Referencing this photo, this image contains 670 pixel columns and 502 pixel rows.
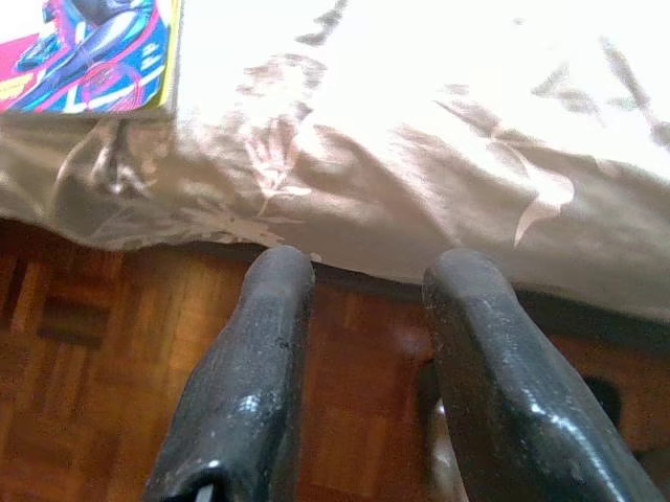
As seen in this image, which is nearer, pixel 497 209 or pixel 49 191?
pixel 497 209

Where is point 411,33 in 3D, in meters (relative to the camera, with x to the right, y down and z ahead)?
(0.040, -0.122, 0.233)

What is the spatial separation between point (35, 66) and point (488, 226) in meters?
0.287

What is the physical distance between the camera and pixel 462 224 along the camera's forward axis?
0.793 feet

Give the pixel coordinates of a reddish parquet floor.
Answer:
(94, 344)

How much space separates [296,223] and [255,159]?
50mm

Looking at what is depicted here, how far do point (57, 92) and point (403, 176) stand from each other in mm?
212

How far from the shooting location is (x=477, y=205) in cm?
23.5

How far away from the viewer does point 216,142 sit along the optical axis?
0.252 m

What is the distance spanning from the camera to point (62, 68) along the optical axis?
0.818ft

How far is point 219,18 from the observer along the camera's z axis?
0.808 feet

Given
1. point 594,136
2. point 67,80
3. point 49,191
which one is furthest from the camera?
point 49,191

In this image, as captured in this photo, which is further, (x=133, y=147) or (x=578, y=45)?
(x=133, y=147)

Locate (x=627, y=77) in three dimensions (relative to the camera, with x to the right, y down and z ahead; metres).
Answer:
(0.148, -0.090, 0.214)

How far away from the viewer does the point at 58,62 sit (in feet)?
0.821

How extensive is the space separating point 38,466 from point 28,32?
35.17 inches

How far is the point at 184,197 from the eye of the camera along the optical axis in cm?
28.0

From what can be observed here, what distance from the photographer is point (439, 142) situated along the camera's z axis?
0.752 ft
